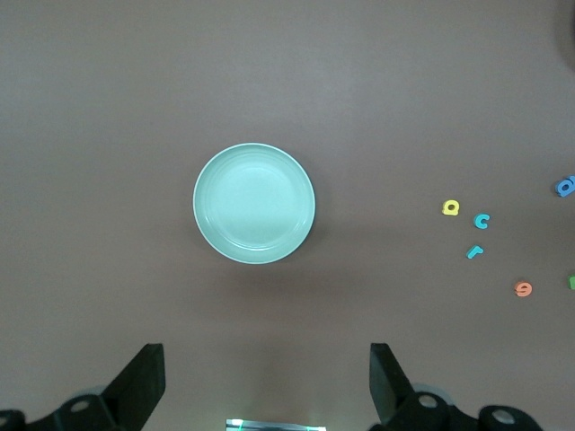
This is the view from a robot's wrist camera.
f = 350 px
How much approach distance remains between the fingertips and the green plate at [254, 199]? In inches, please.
About 16.7 in along the axis.
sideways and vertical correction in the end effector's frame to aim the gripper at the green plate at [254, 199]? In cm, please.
It's 5.0 cm to the left and 5.8 cm up.
